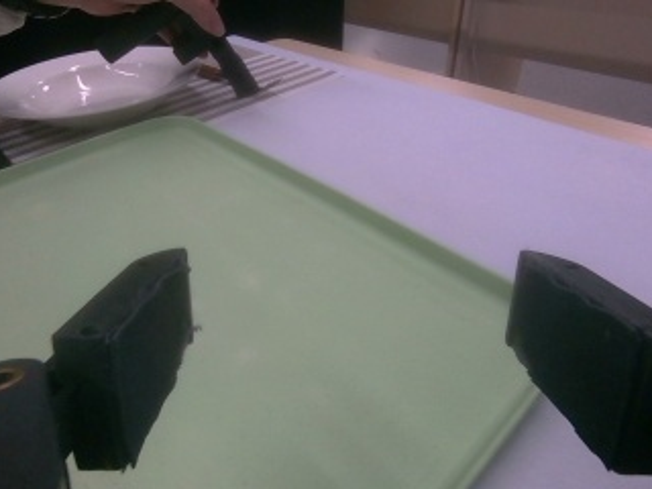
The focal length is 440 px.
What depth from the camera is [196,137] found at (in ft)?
1.290

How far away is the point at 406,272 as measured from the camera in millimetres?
264

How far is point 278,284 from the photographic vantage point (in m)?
0.257

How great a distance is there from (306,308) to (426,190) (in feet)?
0.474

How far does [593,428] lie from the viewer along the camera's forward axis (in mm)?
79

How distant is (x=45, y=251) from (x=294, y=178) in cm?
17.5

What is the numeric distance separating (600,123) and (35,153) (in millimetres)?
520

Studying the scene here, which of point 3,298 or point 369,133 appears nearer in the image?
point 3,298

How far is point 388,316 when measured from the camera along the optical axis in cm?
23.8

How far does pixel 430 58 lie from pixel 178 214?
40.90 inches

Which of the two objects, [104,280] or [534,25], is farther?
[534,25]

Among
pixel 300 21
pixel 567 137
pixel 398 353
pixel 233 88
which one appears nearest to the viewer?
pixel 398 353

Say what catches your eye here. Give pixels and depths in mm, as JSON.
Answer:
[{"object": "tray", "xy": [284, 298], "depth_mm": 248}]

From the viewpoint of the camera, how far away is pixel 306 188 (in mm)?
324

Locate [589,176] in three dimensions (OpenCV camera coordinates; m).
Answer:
(0.202, -0.052, 0.345)

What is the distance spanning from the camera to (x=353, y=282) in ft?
0.844

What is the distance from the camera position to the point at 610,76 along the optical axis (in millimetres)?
933

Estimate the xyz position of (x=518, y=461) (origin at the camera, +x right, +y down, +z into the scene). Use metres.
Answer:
(0.078, 0.088, 0.182)
